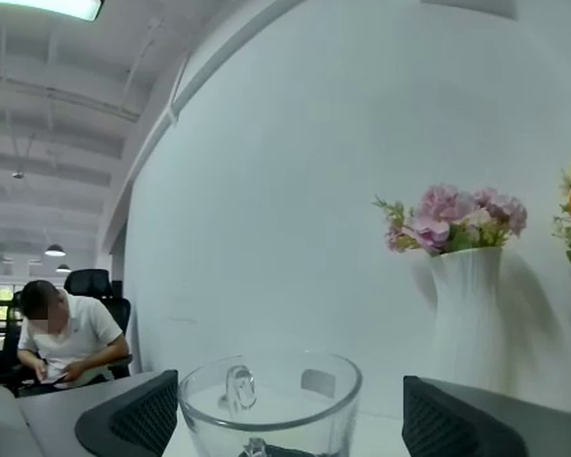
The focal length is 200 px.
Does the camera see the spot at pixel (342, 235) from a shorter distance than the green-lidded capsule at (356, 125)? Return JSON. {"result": null}
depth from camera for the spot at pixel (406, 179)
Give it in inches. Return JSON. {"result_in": 11.4}
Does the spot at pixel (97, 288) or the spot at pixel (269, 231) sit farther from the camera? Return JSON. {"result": "spot at pixel (97, 288)"}
